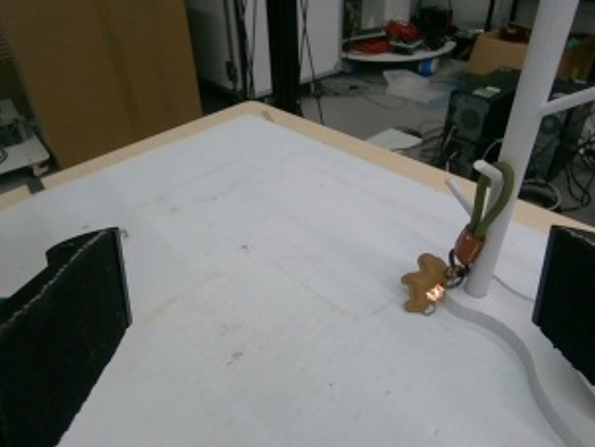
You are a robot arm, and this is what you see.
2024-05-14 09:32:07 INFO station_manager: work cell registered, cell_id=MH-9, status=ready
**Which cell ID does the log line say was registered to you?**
MH-9

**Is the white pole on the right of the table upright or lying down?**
Upright

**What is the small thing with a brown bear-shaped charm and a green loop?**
A keychain

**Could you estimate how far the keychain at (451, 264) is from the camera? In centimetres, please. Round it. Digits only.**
40

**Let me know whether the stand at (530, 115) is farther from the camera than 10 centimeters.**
Yes.

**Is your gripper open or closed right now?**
Your question's answer is that my gripper is open.

